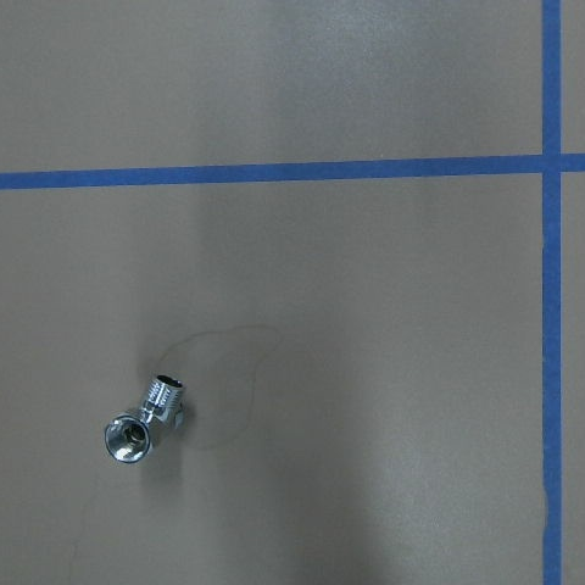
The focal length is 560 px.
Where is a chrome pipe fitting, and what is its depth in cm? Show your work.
Pixel: (138, 429)
Opposite edges: (112, 456), (183, 385)
Span in the image = √((183 - 112)² + (456 - 385)²) = 100 px
Real span ≈ 5.0 cm
Depth = focal length · real span / span in the image = 560 · 5.0 / 100 = 28.0 cm
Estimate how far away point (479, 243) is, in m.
0.320
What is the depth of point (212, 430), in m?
0.339
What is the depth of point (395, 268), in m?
0.326
